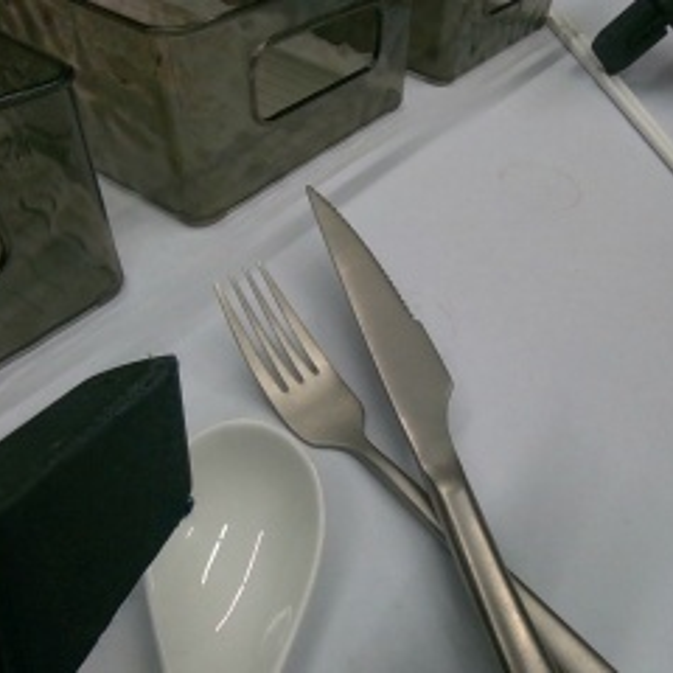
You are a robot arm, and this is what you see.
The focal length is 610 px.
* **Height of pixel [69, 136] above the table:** 6.1 cm
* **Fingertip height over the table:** 7.4 cm
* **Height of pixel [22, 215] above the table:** 4.5 cm
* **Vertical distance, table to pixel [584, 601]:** 0.0 cm
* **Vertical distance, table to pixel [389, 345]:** 1.7 cm
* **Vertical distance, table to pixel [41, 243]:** 3.4 cm
